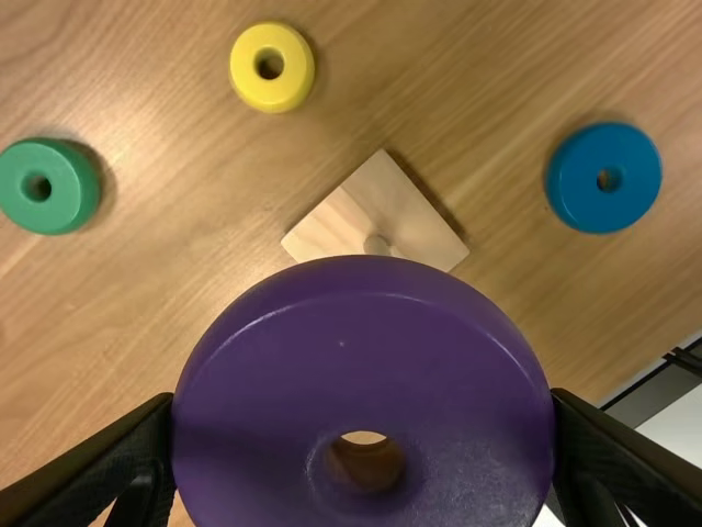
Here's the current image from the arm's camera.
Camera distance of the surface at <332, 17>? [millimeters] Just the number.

252

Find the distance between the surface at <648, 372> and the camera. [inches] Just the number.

13.1

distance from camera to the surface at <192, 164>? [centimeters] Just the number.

26.9

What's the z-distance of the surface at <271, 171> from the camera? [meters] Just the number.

0.271

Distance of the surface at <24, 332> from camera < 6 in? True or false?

false

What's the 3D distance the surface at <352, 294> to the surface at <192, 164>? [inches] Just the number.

9.2

